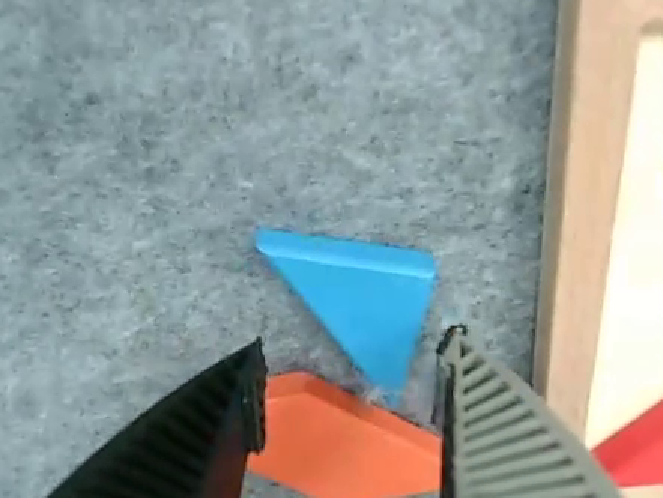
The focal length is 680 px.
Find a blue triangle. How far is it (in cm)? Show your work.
Location: (369, 292)
Endpoints: (320, 320), (405, 249)
Size in the image = √((405 - 320)² + (320 - 249)²) = 111 px
Real size ≈ 2.1 cm
Distance from the camera = focal length × real size / size in the image = 680 × 2.1 / 111 = 12.9 cm
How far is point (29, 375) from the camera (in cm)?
14.8
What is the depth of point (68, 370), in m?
0.148
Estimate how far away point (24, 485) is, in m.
0.165
